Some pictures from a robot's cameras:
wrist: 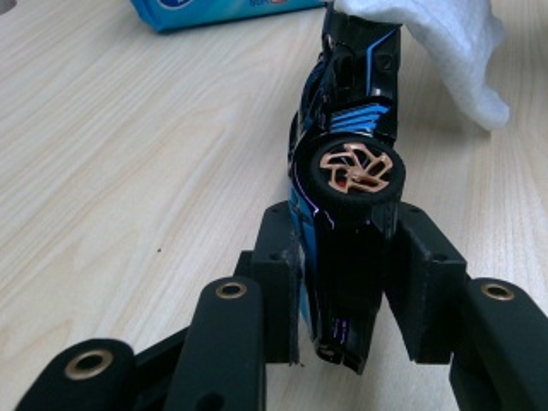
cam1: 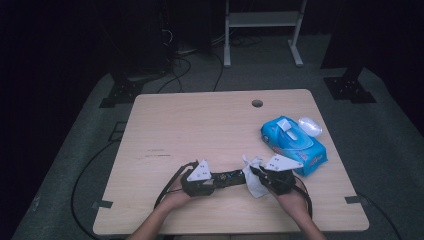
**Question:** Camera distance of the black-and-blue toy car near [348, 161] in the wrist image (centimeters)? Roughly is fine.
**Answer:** 7 cm.

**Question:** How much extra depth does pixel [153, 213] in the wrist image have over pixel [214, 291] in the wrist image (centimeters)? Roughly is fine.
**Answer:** 10 cm.

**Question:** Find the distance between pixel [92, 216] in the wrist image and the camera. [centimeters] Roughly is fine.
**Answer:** 18 cm.

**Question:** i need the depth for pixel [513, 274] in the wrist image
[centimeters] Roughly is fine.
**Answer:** 13 cm.

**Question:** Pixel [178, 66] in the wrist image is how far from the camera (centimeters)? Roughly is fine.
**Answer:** 25 cm.

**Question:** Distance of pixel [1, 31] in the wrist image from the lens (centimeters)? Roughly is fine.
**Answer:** 32 cm.

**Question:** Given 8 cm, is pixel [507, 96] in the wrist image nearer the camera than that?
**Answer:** No.

